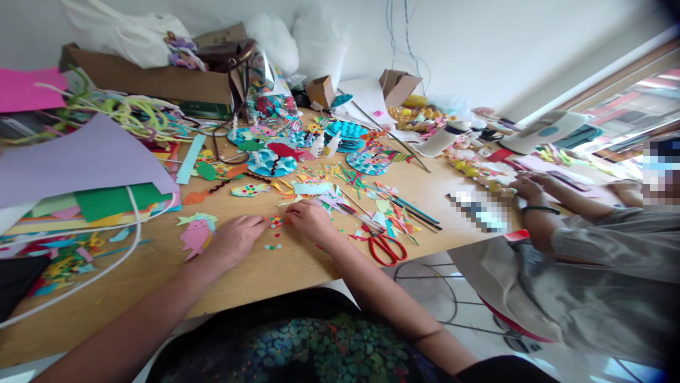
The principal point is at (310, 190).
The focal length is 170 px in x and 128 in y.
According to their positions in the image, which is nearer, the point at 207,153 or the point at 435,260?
the point at 207,153

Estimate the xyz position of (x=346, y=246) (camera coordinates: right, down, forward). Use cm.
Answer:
(5.8, 11.8, 26.6)

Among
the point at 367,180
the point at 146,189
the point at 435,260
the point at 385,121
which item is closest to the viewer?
the point at 146,189

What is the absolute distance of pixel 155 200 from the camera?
1.044ft

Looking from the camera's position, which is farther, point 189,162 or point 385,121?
point 385,121

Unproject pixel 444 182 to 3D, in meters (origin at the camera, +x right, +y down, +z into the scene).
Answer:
(0.472, -0.037, 0.584)

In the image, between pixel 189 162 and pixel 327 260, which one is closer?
pixel 327 260

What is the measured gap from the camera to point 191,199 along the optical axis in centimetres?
34.3

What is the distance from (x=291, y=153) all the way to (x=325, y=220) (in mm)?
214

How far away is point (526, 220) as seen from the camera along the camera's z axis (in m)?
0.51

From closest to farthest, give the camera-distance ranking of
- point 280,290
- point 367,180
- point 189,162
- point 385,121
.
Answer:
point 280,290 < point 189,162 < point 367,180 < point 385,121

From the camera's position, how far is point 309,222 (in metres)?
0.28

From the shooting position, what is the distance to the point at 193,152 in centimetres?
41.8

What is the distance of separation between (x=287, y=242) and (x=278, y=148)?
0.27 meters

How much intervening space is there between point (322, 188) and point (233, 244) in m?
0.26

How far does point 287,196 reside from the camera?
393 millimetres

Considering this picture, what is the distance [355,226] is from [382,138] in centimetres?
60.1

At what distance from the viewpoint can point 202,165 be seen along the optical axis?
39.8 centimetres

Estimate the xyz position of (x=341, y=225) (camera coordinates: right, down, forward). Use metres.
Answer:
(0.069, 0.102, 0.368)

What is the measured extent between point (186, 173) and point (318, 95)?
0.69 metres

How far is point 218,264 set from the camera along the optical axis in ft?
0.75

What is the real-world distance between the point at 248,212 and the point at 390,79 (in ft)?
3.64

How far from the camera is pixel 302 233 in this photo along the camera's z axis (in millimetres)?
290
